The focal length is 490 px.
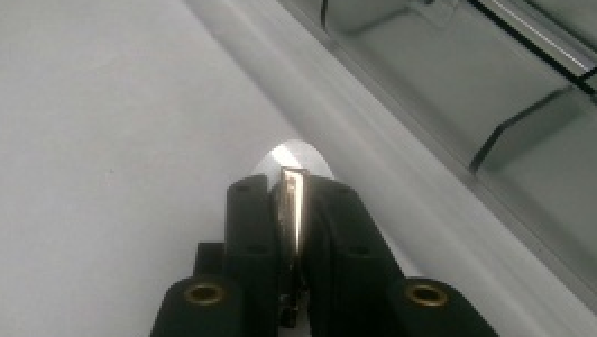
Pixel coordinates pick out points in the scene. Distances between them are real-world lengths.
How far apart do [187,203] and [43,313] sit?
0.04m

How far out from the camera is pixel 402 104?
0.14 m

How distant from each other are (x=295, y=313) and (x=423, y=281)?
1.14 inches

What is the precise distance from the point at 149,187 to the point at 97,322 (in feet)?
0.12

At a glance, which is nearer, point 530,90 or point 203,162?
point 203,162

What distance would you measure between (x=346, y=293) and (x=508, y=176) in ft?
0.26

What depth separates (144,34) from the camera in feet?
0.49

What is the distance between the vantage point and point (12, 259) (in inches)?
4.19

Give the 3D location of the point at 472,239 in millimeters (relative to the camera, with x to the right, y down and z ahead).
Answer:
(41, 17, 121)

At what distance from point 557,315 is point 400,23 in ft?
0.32

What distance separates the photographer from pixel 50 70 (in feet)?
0.46

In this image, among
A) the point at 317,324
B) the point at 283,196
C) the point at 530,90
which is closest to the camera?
the point at 317,324

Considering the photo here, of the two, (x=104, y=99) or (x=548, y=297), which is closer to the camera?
(x=548, y=297)

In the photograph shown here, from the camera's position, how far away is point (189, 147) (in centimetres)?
12.8

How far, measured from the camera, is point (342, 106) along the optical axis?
0.14 meters

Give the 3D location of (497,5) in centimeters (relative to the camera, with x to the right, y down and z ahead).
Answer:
(6.3, -5.2, 16.9)

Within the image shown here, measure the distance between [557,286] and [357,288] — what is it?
0.07 metres

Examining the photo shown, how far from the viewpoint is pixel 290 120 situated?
5.37 inches

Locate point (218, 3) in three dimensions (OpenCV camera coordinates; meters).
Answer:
(-0.026, -0.054, 0.161)

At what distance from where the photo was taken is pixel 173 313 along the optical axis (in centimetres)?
6.2

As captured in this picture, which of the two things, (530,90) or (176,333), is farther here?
(530,90)

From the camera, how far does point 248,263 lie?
0.07 m

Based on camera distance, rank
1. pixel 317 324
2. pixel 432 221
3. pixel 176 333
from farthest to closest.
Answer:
pixel 432 221 > pixel 317 324 > pixel 176 333
